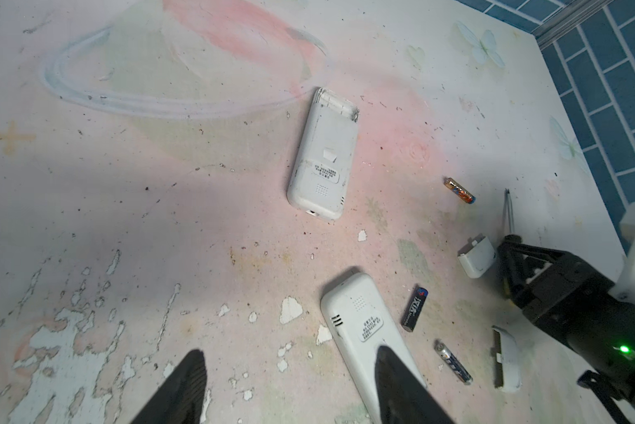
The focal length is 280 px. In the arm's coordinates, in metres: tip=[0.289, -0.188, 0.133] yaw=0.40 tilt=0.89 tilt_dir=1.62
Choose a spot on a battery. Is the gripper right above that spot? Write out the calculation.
Battery: pixel (420, 294)
Going straight down, the gripper lands at: (216, 333)
Offset right in the image ≈ 0.196 m
Offset up in the image ≈ 0.027 m
Image right, in the arm's axes = (cos(yaw), sin(yaw)) = (cos(0.40), sin(0.40)) = (0.921, 0.389)
Image up, in the arm's axes = (-sin(yaw), cos(yaw)) = (-0.389, 0.921)
Move = offset right × image right + offset up × image up = 0.196 × (0.921, 0.389) + 0.027 × (-0.389, 0.921) = (0.170, 0.101) m
New position = tip + move = (0.289, -0.188) + (0.170, 0.101) = (0.459, -0.087) m
Distance to move = √(0.170² + 0.101²) = 0.198 m
Lined up (within 0.02 m)? 0.198 ≥ 0.02, so no
